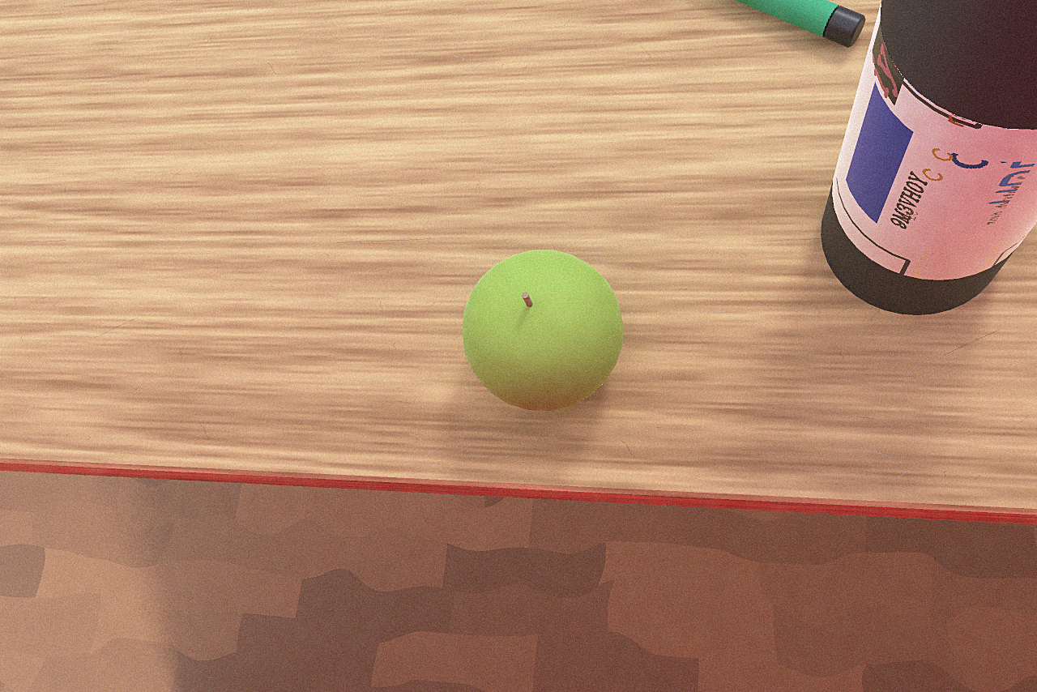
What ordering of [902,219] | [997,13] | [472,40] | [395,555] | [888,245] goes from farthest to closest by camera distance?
1. [395,555]
2. [472,40]
3. [888,245]
4. [902,219]
5. [997,13]

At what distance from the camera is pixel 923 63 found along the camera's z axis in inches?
10.11

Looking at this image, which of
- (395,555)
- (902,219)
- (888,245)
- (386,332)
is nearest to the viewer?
(902,219)

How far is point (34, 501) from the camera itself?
1.315 metres

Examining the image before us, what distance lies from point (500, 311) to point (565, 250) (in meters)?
0.082

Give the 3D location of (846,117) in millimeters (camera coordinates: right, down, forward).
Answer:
(151, -105, 432)

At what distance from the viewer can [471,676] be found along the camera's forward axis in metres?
1.132

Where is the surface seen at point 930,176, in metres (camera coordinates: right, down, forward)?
(0.130, -0.054, 0.295)

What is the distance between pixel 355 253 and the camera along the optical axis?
457 mm

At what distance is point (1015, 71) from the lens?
0.237 metres

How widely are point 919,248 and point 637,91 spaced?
0.171 meters

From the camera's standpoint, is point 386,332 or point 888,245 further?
point 386,332

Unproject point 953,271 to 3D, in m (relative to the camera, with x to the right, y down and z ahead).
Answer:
(0.164, -0.028, 0.353)

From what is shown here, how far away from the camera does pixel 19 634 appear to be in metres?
1.257

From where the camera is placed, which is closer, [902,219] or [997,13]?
[997,13]

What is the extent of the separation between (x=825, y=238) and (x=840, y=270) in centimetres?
1.5

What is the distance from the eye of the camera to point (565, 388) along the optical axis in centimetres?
37.0

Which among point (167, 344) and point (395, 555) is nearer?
point (167, 344)

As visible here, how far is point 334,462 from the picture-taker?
1.396ft

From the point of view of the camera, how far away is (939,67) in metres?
0.252

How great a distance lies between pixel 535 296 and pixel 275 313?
0.506 feet

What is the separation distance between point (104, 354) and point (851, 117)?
360mm

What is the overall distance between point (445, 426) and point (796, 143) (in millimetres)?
207
